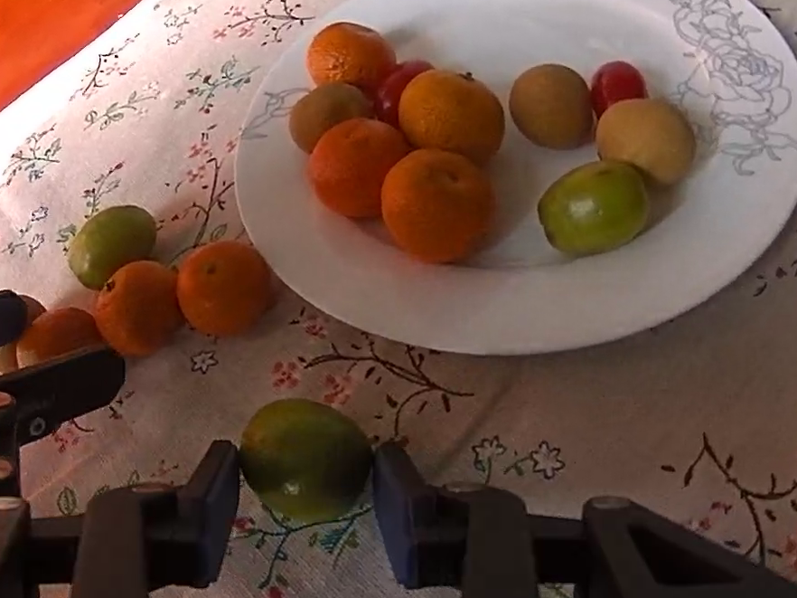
Moving the orange at 439,204 only sideways to close the gap with the red tomato at 615,81, does it go left or right?
A. right
B. left
Answer: A
Spin the picture a full turn in its own plane. Which side of the red tomato at 615,81 is the orange at 439,204 on then, right or left?
A. left
B. right
Answer: A
